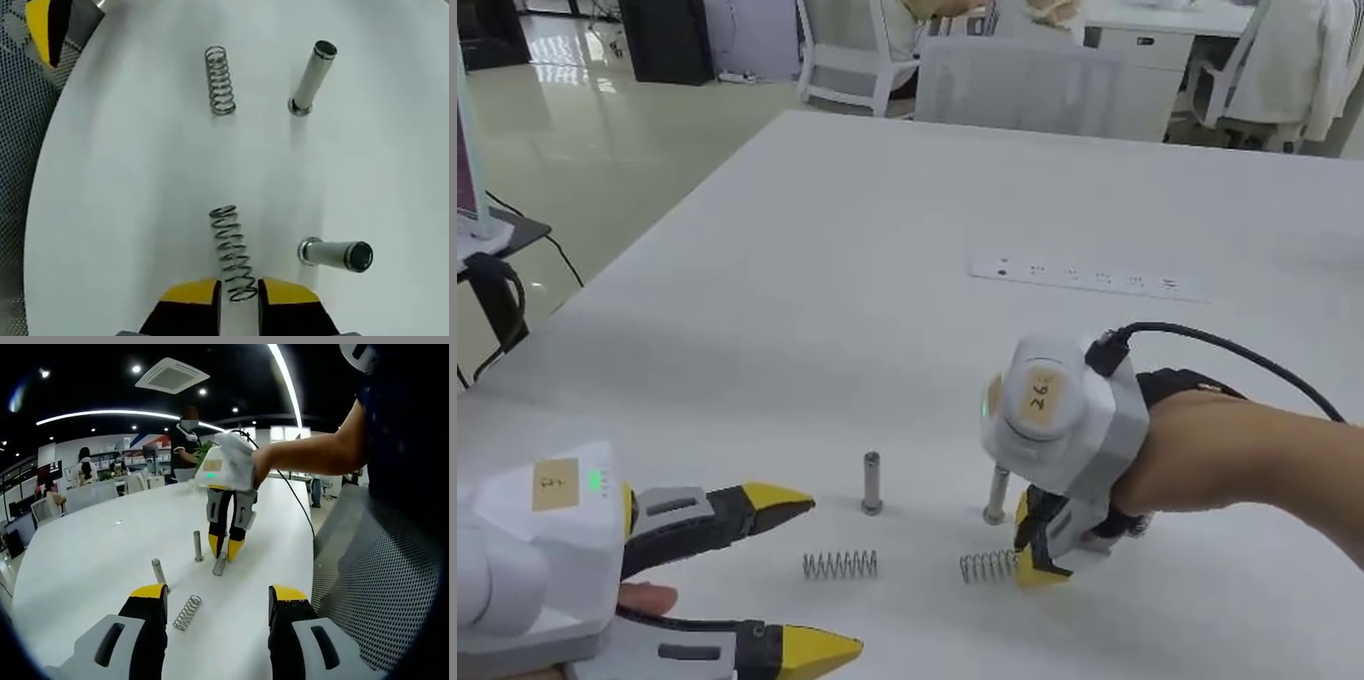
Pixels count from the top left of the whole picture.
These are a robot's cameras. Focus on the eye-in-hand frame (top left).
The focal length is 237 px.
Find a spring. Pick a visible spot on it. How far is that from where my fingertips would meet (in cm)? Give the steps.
Where the fingertips would meet: at (238, 288), depth ≈ 12.5 cm
Spring: at (232, 255), depth ≈ 12.4 cm
Forward = object depth - fingertip depth = 12.4 - 12.5 = -0.1 cm
Right of the fingertips ≈ -0.3 cm
Down from the fingertips ≈ -2.1 cm
Total distance = √(forward² + right² + down²) = √((-0.1)² + (-0.3)² + (-2.1)²) = 2.1 cm
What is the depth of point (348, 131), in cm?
14.6
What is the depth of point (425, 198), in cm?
13.3
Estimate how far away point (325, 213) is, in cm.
13.1
